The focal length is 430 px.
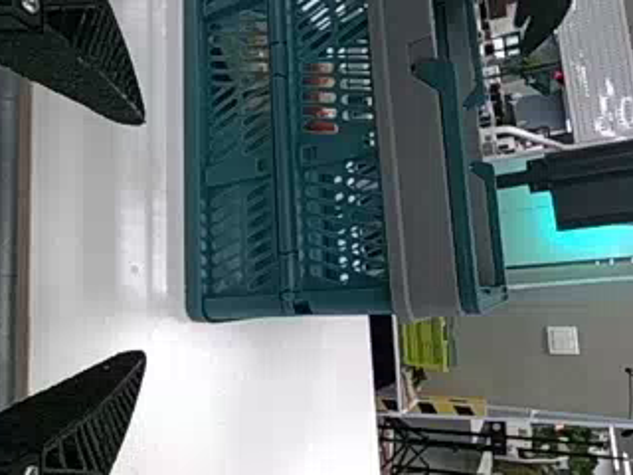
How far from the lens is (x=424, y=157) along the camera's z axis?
29.9 centimetres

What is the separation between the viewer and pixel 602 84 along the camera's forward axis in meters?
1.378

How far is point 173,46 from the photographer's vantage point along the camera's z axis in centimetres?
41.2

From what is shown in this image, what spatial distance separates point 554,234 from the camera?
2.060 meters

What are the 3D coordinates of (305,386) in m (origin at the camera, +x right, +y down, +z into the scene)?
(-0.014, 0.197, 0.568)

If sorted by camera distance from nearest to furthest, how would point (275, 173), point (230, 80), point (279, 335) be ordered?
point (275, 173) < point (230, 80) < point (279, 335)

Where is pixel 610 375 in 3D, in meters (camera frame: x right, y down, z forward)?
(1.298, 0.608, 1.875)

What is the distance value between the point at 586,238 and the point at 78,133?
2218 mm

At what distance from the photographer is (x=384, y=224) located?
305 mm

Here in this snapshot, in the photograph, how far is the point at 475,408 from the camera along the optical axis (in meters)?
2.092

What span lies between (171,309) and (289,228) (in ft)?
0.424

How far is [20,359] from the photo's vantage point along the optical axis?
10.39 inches

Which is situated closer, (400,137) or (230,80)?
(400,137)

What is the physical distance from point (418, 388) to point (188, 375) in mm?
1918

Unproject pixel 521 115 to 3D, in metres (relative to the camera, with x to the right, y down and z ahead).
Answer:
(3.795, -2.256, 7.883)

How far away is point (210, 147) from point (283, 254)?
0.443ft

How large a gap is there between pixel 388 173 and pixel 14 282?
0.254m

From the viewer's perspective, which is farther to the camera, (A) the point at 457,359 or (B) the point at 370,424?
(A) the point at 457,359

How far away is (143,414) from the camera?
0.335 metres

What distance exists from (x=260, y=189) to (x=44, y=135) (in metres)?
0.161

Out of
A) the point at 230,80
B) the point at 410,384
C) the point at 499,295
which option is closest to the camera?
the point at 230,80

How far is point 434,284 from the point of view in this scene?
288 mm
